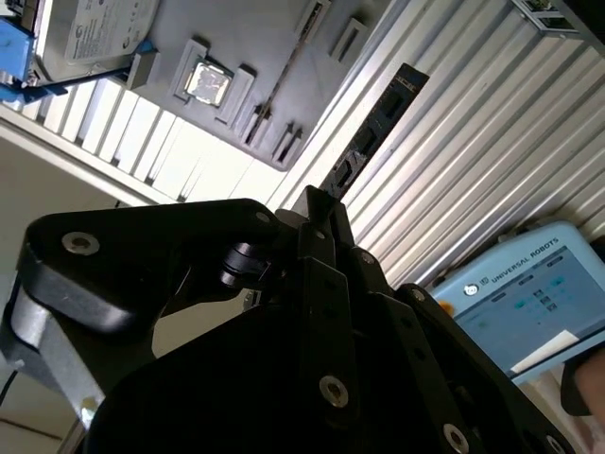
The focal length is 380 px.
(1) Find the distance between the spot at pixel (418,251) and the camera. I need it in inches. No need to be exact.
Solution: 18 inches.
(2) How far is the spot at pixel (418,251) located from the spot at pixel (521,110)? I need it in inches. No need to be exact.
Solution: 7 inches.
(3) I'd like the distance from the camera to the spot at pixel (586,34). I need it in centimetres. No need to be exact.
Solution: 22 centimetres.
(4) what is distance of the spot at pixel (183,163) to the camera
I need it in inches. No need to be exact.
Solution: 16 inches.
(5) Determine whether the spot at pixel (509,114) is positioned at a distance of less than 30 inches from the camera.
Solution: Yes.
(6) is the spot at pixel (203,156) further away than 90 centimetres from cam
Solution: No.
